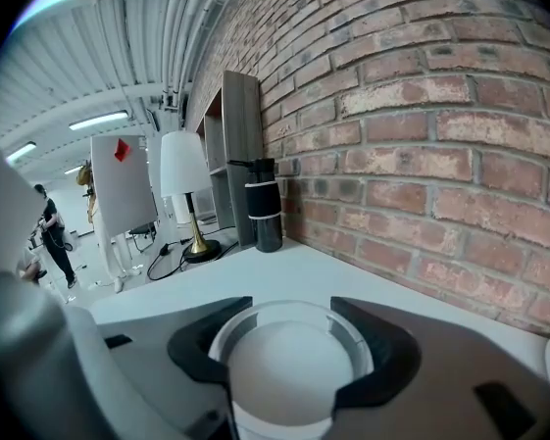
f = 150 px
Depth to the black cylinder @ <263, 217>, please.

38 centimeters

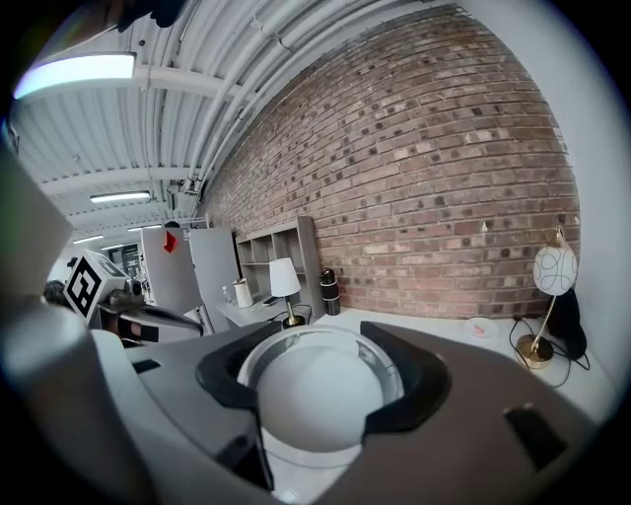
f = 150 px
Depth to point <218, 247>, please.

157 centimeters

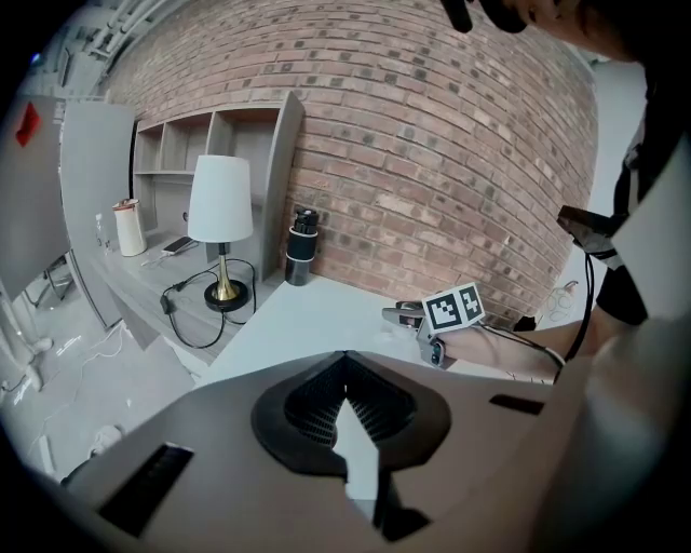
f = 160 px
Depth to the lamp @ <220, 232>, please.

28 centimeters

